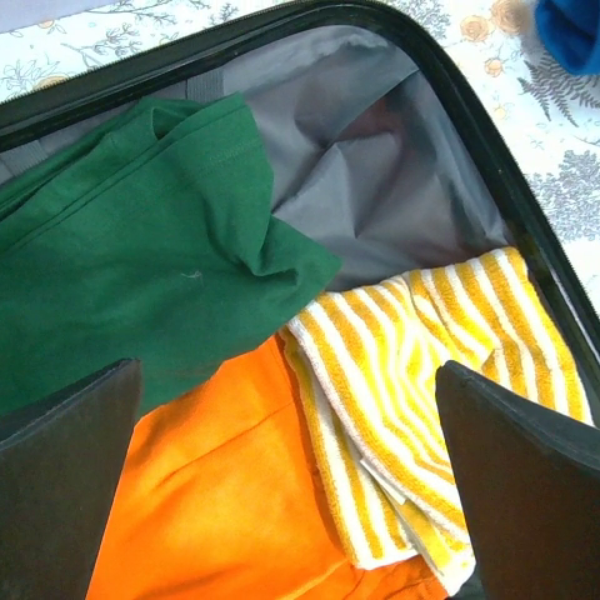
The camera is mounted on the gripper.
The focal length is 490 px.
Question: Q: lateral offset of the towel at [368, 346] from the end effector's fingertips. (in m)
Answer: right by 0.044

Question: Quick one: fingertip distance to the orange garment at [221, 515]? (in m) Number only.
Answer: 0.201

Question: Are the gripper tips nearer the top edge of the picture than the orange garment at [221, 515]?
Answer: yes

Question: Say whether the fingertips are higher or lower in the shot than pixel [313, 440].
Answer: higher

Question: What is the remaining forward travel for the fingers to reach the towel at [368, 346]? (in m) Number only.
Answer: 0.081

